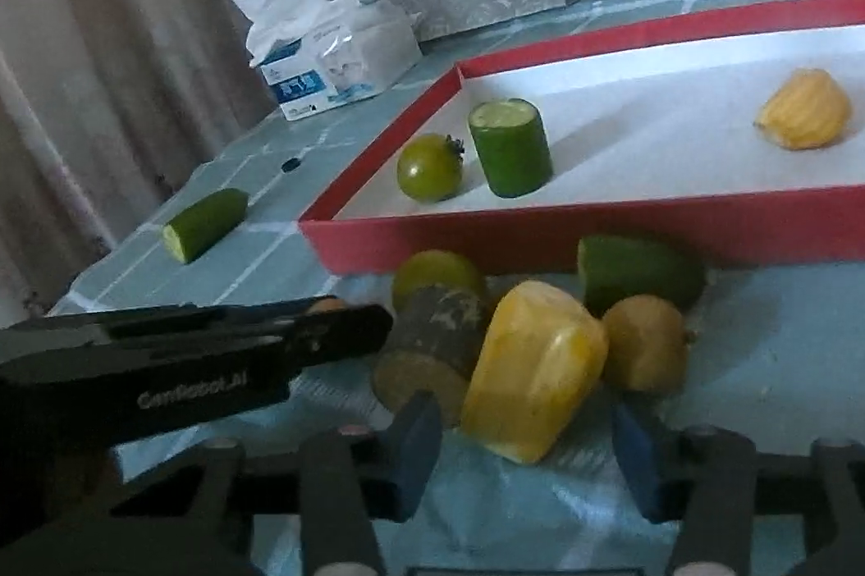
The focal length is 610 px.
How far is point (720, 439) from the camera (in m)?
0.091
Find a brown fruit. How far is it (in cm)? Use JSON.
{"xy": [647, 343], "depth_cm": 16.2}
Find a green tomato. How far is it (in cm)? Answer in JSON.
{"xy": [436, 273], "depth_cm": 21.3}
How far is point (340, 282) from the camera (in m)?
0.293
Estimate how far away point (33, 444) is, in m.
0.110
